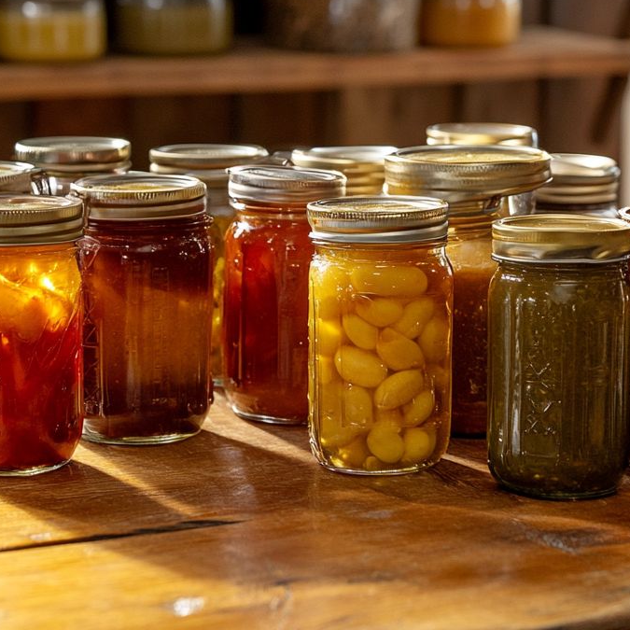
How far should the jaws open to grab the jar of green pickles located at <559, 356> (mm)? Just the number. 70
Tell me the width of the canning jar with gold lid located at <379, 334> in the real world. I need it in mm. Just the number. 73
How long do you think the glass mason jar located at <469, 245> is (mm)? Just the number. 160
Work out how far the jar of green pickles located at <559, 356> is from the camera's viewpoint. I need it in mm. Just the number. 1136
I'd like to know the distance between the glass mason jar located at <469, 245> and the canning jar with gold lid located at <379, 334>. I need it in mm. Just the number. 103
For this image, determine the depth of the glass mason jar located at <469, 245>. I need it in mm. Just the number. 1243
